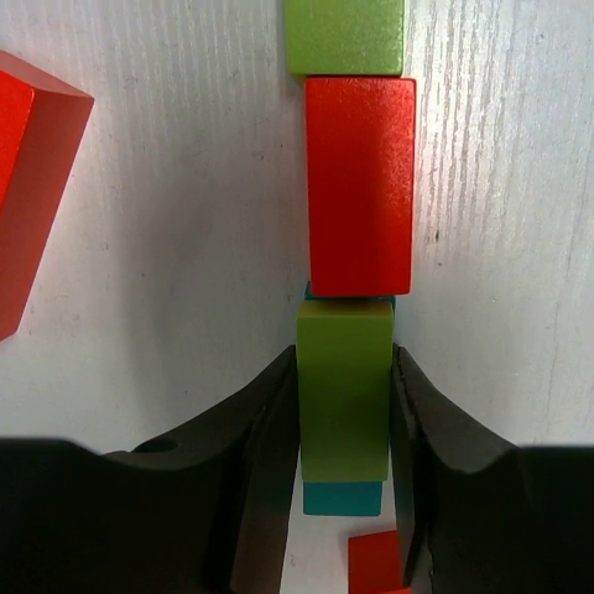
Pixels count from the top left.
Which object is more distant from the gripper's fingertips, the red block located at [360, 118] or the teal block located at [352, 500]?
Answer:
red block
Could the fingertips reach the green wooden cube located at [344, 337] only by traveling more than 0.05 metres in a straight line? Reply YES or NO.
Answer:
NO.
